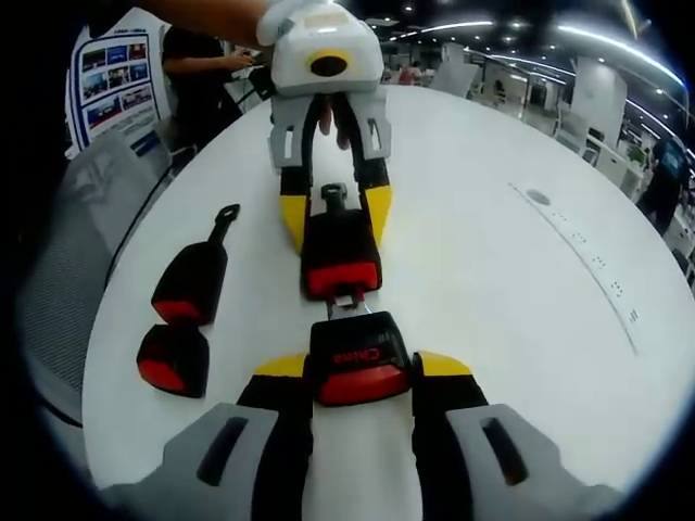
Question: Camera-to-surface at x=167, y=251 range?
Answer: around 0.204 m

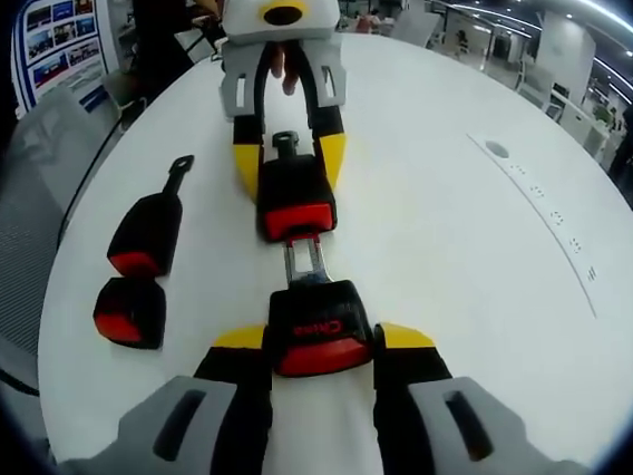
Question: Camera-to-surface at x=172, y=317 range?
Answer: around 0.131 m

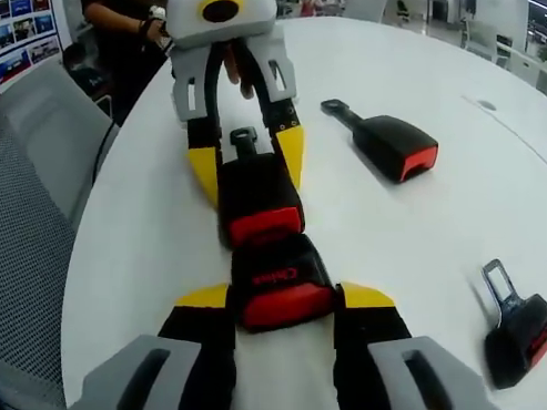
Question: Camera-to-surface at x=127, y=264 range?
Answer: around 0.154 m

